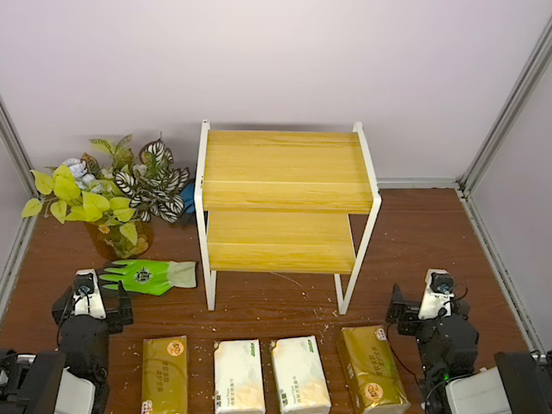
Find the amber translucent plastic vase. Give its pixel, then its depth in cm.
(113, 239), 102.9 cm
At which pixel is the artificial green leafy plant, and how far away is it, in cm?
(115, 183), 84.5 cm
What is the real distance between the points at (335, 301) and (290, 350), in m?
0.186
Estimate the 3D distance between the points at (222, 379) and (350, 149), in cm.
49.0
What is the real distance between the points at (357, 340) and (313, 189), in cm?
32.6
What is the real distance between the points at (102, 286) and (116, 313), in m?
0.201
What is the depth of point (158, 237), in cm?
113.7
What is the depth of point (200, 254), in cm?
83.6
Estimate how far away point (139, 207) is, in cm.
89.1
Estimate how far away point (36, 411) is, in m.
0.470
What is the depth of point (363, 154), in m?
0.785
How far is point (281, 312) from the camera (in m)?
0.992
